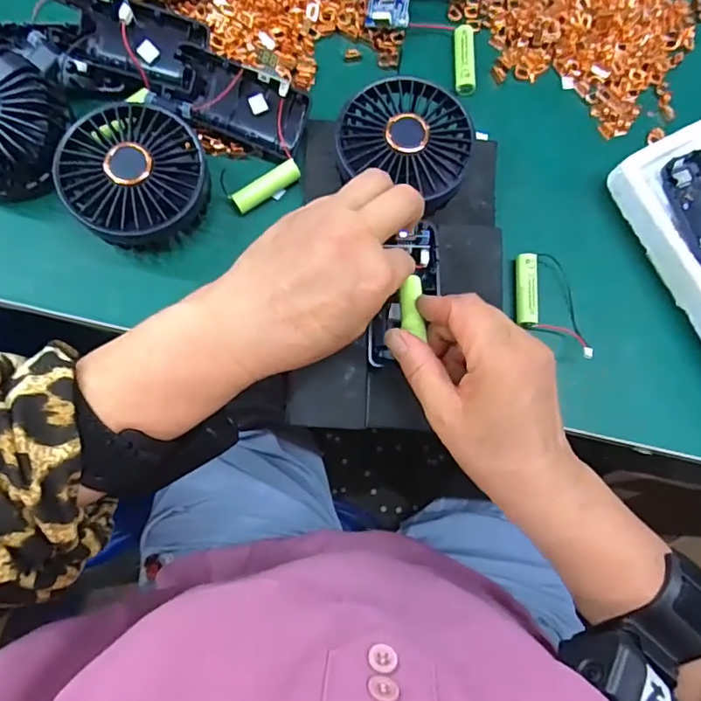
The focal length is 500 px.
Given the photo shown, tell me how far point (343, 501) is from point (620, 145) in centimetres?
83.7

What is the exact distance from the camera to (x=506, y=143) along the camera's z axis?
37.9 cm

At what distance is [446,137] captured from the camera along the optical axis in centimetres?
31.1

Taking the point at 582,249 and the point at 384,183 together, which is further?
the point at 582,249

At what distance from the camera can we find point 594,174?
0.377m

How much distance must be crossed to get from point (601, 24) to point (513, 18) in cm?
6.9

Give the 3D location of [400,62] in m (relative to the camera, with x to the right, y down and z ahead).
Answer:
(0.038, -0.217, 0.378)

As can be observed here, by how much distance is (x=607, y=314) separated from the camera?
36.4cm

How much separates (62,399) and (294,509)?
32.3 cm

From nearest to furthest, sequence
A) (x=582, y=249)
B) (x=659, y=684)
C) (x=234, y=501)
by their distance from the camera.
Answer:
(x=659, y=684) → (x=582, y=249) → (x=234, y=501)

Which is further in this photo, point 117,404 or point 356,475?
point 356,475

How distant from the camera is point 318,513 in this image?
0.518 metres

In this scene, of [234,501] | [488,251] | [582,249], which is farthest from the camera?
[234,501]

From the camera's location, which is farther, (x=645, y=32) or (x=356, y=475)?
(x=356, y=475)

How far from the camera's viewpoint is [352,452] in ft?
3.369

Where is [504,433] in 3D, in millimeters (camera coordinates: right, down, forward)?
(75, 40, 243)

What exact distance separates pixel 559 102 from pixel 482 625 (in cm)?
36.8

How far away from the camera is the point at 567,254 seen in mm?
361

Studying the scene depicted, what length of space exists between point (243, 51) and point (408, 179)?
0.166 metres

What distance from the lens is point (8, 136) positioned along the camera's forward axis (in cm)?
30.2

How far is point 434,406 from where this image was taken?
0.263 meters

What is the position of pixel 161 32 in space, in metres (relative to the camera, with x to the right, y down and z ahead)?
(-0.128, -0.214, 0.339)

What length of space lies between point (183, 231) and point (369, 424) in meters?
0.177
